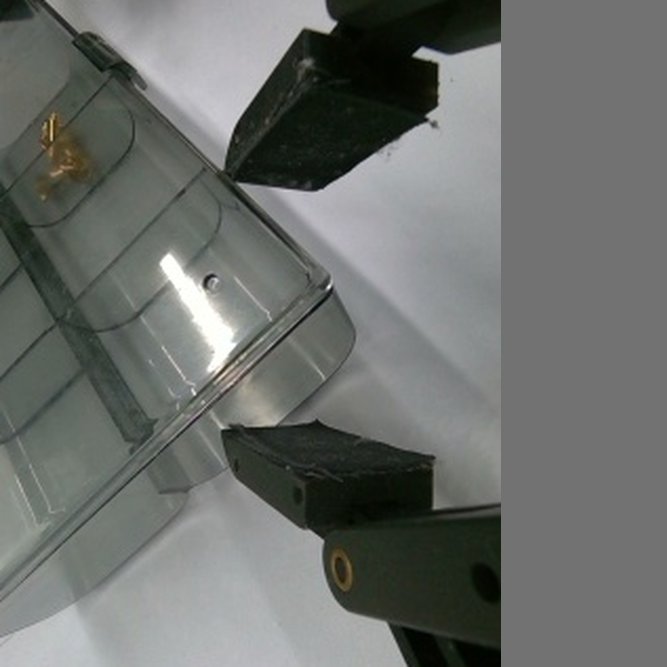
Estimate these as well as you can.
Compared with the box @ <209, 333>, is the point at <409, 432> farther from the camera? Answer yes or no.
No.
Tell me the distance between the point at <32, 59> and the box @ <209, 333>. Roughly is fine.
15cm.
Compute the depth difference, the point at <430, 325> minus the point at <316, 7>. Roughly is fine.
-5cm.
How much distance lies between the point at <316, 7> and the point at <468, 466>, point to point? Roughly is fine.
16cm.
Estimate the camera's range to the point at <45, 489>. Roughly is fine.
15cm.
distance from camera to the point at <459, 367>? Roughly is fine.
12cm.
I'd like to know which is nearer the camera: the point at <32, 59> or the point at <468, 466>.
The point at <468, 466>.
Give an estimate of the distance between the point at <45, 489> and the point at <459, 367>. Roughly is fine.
14cm.
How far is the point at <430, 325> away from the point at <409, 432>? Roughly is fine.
3cm.
